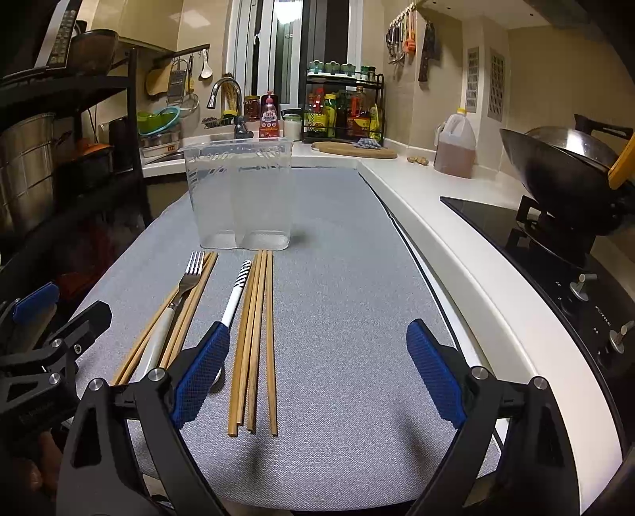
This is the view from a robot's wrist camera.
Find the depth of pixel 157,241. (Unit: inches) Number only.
14
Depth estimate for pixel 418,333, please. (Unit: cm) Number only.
10
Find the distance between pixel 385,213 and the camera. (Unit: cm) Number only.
46
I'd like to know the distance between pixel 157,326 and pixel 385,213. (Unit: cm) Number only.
42
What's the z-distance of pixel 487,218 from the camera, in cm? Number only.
35
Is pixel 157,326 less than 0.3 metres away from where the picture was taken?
Yes
